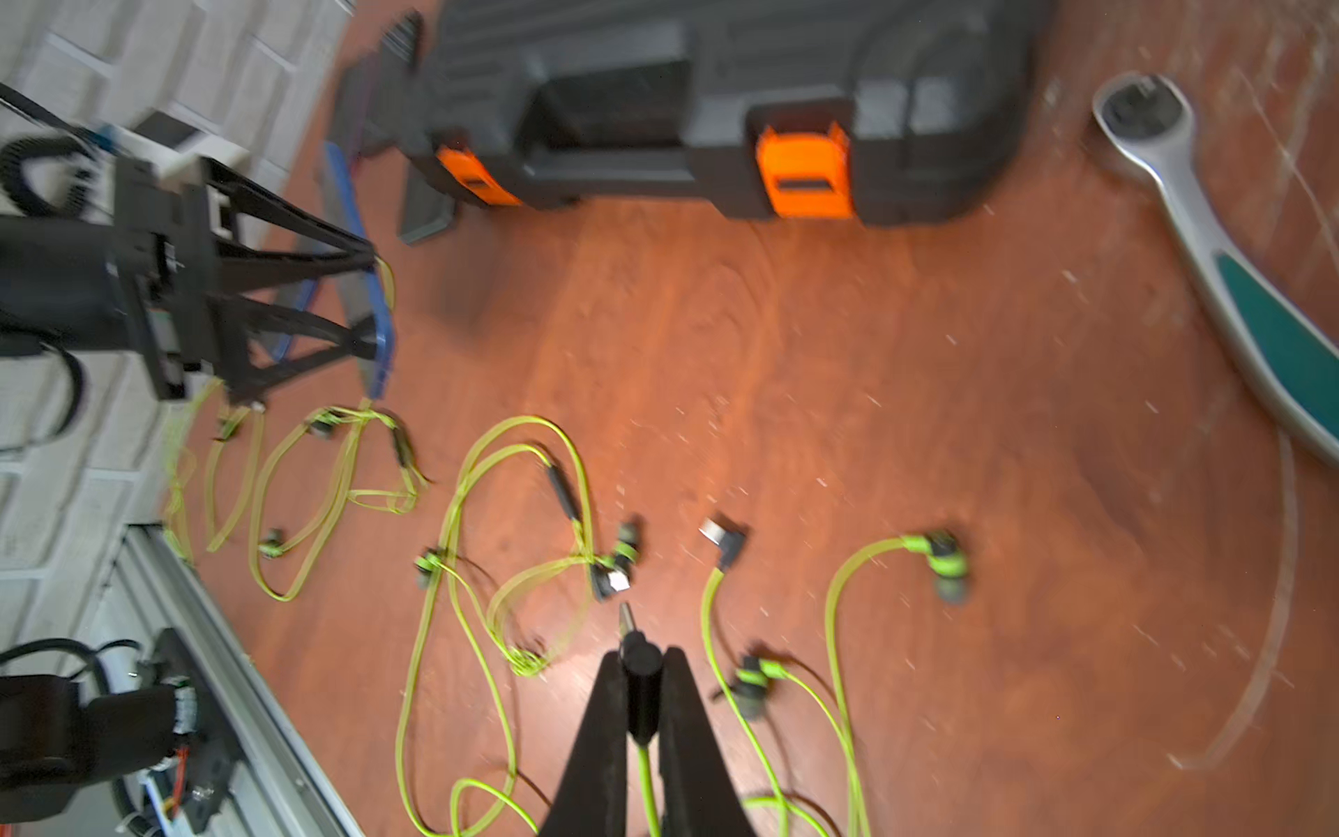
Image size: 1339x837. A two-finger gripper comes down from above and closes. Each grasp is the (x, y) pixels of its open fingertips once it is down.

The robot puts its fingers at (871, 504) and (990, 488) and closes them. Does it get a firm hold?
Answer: No

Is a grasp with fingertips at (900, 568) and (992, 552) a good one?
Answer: Yes

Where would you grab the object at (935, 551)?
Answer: [[885, 571], [1010, 563]]

